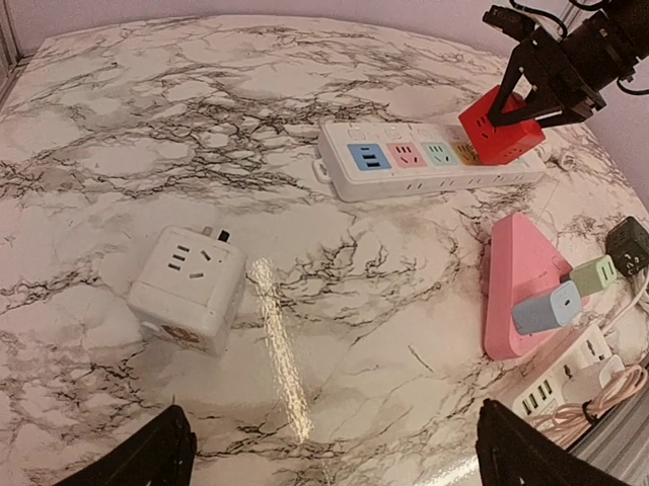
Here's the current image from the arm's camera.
Where is the white power strip at (372,161) vertically relative to where my hand is pointing, in the wrist camera image, in inches?
1.3 up
Is the plug at (186,294) within a radius of 7 inches around the gripper fingertips?
Yes
How far off is the pink triangular socket block from whoever took this picture, in inches? Just the number.
10.5
If the hand keeps moving straight where it points, how far until the fingertips are level with the white power strip at (372,161), in inches? Just the number.
9.6
what's the side-to-side gap from the fingers to the white power strip at (372,161)
Use inches.
1.4 right
distance left right from fingers to the pink triangular socket block, in inches?
6.8 right
